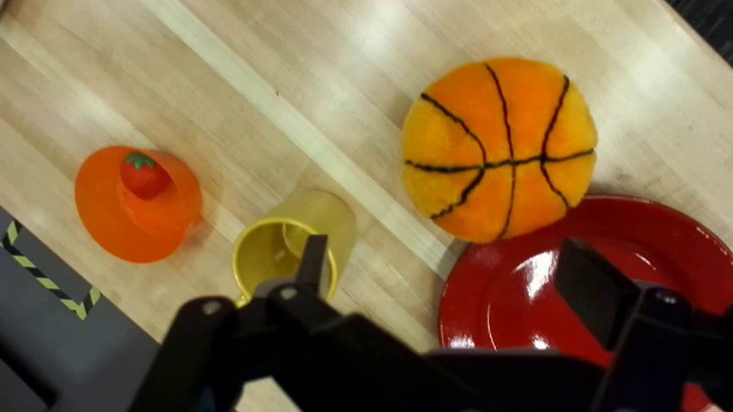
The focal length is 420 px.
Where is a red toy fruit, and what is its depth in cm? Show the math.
Position in the image: (146, 177)
Edge pixels: (129, 191), (156, 161)
Apparent span = √((156 - 129)² + (191 - 161)²) = 40 px
Physical span ≈ 4.0 cm
Depth = focal length · physical span / apparent span = 420 · 4.0 / 40 = 42.0 cm
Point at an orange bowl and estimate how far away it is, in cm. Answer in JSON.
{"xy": [109, 212], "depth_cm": 43.1}
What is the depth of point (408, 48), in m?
0.360
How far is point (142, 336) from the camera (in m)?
1.781
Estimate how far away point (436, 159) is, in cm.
29.3
